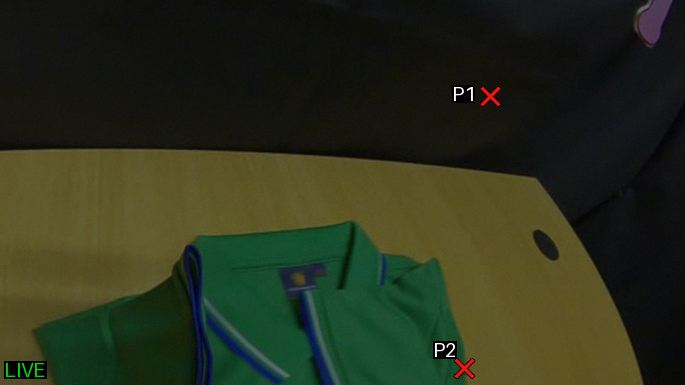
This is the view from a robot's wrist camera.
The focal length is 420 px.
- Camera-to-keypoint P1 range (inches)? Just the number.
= 17.5
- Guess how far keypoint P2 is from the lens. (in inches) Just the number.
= 11.4
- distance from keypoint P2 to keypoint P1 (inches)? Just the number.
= 12.6
